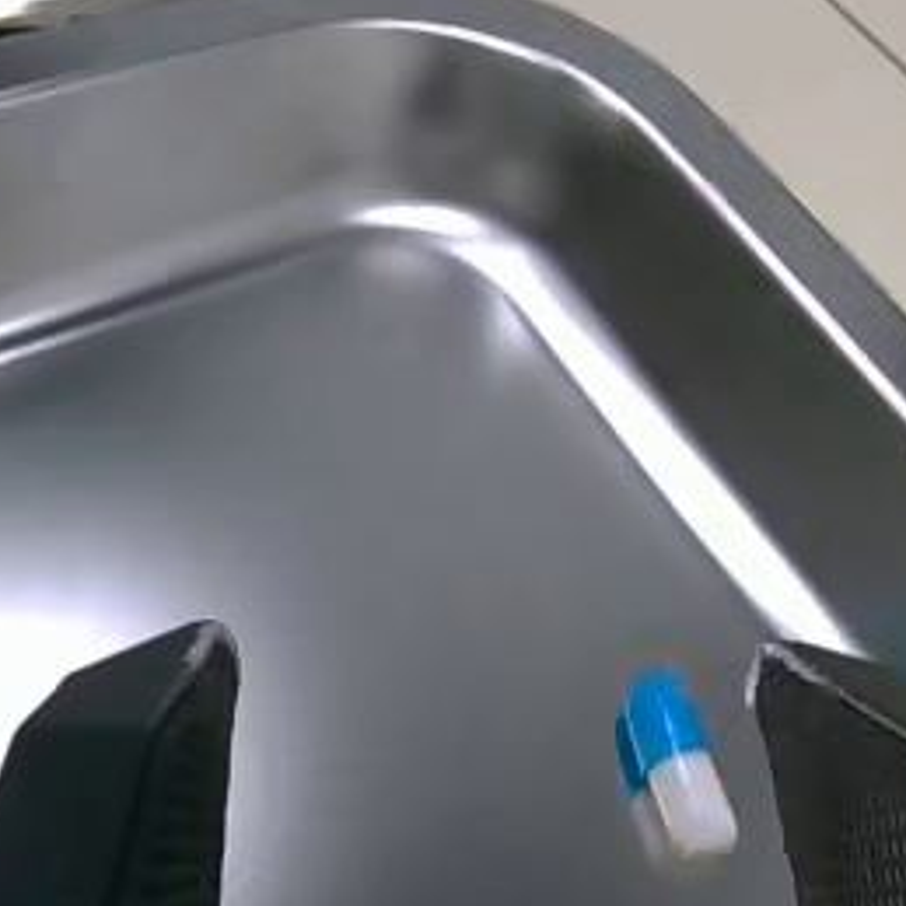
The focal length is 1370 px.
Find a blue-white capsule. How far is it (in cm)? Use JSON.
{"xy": [683, 816], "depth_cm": 15.4}
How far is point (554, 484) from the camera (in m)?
0.178
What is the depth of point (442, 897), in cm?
14.5
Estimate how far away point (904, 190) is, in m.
0.223
